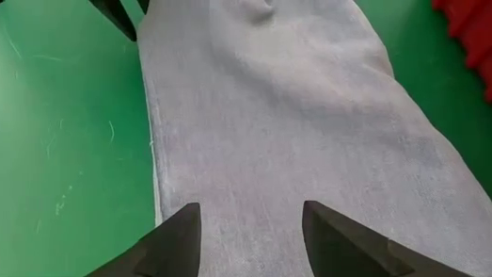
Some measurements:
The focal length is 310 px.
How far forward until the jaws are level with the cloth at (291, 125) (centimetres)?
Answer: 12.5 centimetres.
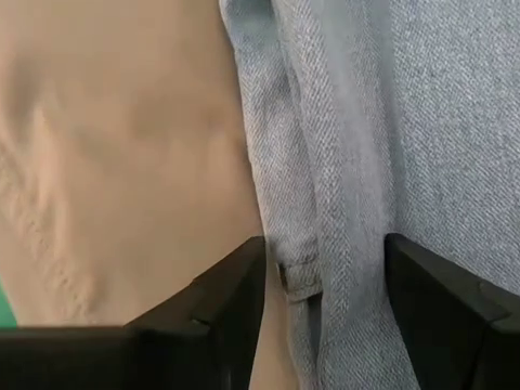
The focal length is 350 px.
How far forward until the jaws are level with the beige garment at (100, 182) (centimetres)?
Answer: 2.0 centimetres.
